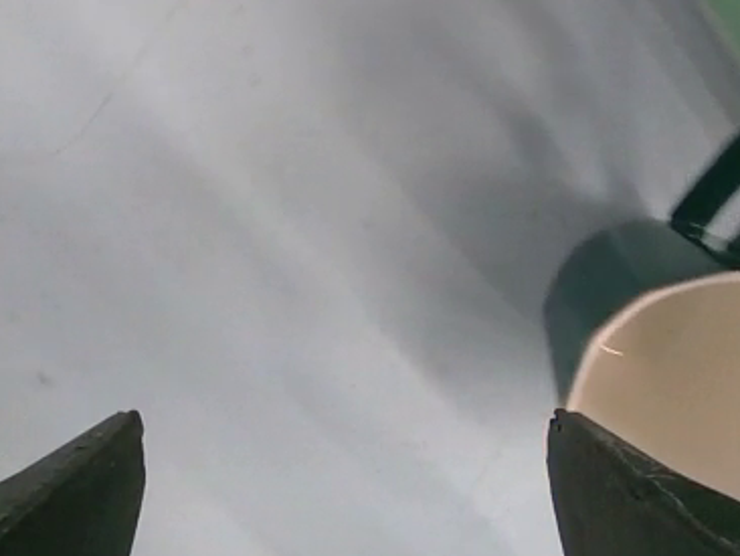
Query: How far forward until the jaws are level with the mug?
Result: 85 mm.
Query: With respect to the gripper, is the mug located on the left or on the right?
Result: Right.
